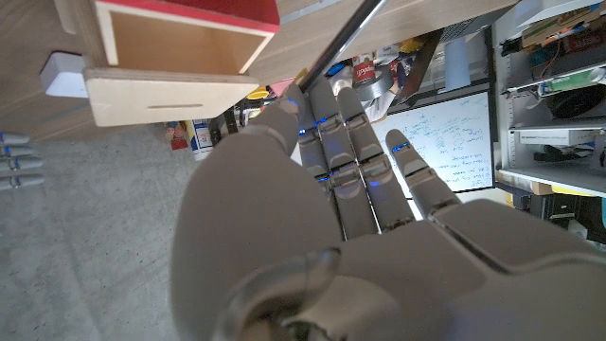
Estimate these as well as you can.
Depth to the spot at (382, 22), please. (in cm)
I'd say 40.3cm.
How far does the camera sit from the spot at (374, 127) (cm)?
190.4cm, roughly.
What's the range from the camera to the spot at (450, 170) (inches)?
I'd estimate 72.5in.
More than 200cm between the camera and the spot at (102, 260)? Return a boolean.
False
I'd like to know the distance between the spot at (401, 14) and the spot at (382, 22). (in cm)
About 3.5cm apart.
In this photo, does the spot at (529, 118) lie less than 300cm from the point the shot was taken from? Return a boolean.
True
